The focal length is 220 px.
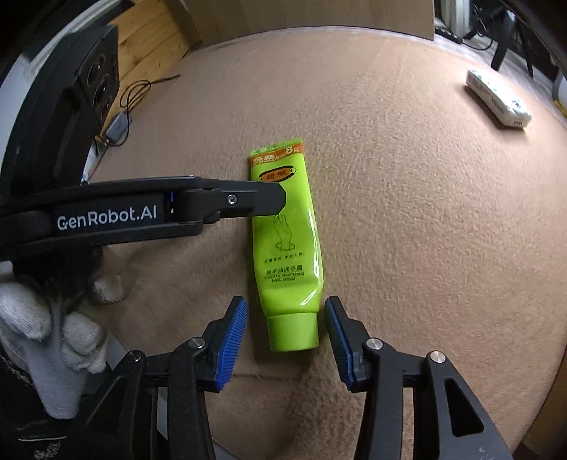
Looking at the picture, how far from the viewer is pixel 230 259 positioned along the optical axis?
0.506 ft

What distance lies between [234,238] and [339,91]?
173 millimetres

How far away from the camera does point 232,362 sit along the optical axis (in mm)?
81

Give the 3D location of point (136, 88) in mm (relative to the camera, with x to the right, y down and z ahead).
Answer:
(-377, -399, 348)

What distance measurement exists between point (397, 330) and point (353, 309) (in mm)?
31

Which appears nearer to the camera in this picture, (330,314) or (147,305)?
(330,314)

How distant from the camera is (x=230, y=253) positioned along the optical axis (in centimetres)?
15.6

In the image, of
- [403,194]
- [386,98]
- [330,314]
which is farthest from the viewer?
[386,98]

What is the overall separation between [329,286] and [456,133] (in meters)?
0.169

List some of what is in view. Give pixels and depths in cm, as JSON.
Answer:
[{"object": "tube", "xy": [285, 226], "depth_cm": 13.1}]

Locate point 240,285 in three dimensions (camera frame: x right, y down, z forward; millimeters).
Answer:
(-30, 27, 146)

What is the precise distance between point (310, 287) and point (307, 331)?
0.024m

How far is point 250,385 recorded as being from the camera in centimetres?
12.4

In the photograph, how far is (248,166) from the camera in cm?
17.4

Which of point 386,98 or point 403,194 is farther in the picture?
point 386,98

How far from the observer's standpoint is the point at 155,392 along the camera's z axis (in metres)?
0.059

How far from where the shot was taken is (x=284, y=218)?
13.4 centimetres

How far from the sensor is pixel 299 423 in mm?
107
